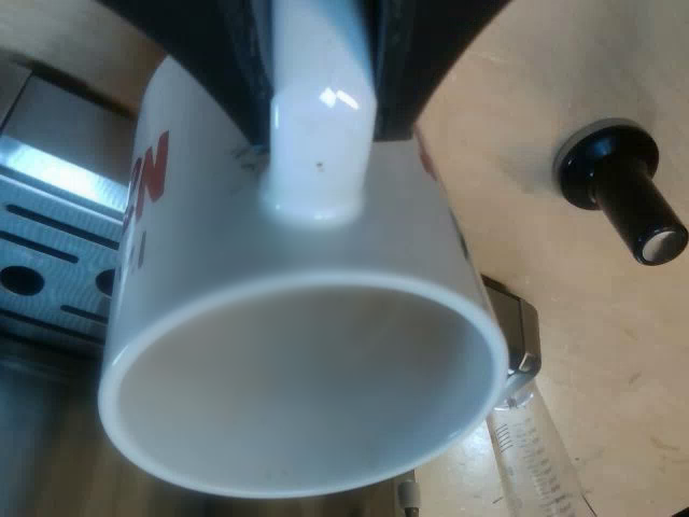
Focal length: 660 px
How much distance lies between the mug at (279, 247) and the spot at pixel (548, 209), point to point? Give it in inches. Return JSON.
{"estimate_in": 11}

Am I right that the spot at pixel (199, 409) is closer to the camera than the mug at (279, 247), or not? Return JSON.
{"estimate": false}

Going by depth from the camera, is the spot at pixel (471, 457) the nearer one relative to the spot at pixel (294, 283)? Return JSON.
{"estimate": false}

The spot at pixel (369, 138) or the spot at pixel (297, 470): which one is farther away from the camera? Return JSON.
{"estimate": "spot at pixel (297, 470)"}

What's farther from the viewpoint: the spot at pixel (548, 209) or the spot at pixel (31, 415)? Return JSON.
{"estimate": "spot at pixel (548, 209)"}

